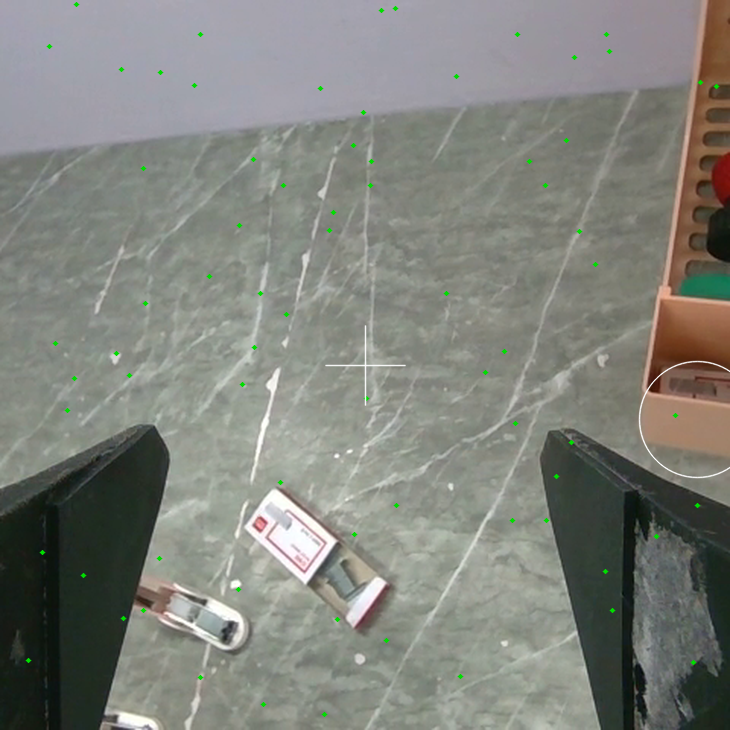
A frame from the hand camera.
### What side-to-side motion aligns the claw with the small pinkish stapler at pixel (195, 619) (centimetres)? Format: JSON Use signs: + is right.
{"right_cm": -12.7}

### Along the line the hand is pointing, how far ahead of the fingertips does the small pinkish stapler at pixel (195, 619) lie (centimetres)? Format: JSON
{"estimate_cm": 8.3}

